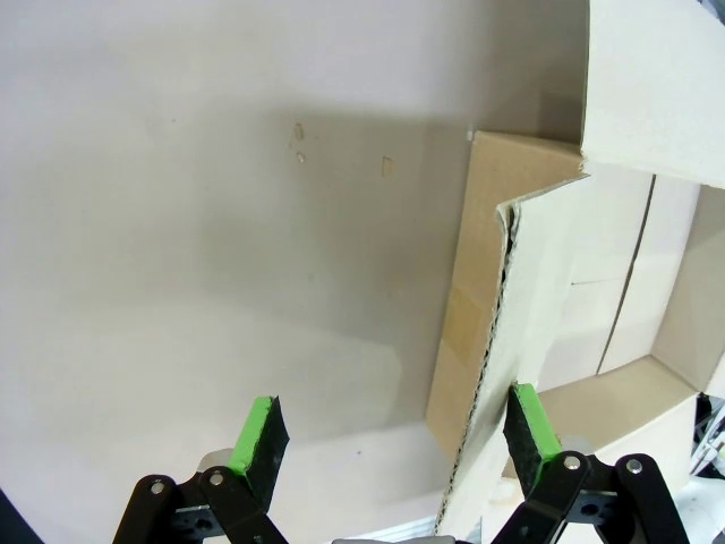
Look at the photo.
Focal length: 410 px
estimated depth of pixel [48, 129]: 173 mm.
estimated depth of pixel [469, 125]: 251 mm.
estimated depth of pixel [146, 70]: 181 mm.
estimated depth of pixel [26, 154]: 173 mm.
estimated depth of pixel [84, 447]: 260 mm.
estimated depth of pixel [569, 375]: 396 mm.
